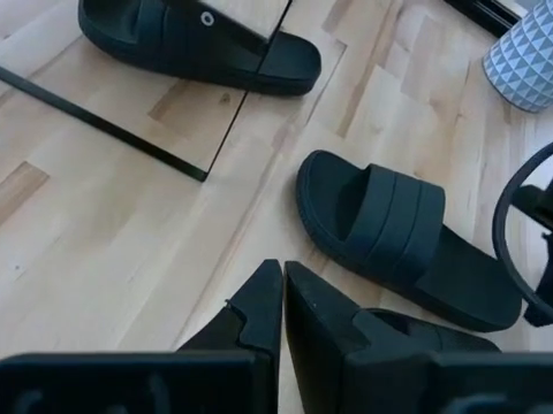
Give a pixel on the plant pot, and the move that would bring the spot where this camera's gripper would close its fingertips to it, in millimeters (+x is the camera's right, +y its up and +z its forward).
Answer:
[552,52], offset (374, 232, 427)

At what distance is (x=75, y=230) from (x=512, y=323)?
382 millimetres

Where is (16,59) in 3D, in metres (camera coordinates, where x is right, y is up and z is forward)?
(-0.222, 0.127, 0.301)

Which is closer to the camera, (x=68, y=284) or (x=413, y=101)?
(x=68, y=284)

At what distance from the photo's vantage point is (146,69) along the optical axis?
13.60 inches

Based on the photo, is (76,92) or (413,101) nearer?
(76,92)

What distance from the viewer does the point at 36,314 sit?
0.771 feet

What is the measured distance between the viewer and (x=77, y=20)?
34.2cm

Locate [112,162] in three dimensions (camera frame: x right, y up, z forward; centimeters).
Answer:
(-13.3, 3.6, 29.3)

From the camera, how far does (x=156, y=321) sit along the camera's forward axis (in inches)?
10.34

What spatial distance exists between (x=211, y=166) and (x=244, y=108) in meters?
0.097

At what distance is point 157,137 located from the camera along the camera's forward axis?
12.57 inches

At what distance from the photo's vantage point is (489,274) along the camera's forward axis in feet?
1.204

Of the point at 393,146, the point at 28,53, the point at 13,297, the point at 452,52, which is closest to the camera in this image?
the point at 13,297

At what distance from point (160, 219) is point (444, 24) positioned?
1.827 feet

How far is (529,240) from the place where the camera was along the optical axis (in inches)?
17.97

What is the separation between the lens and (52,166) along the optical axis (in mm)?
274

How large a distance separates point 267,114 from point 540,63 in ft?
1.408
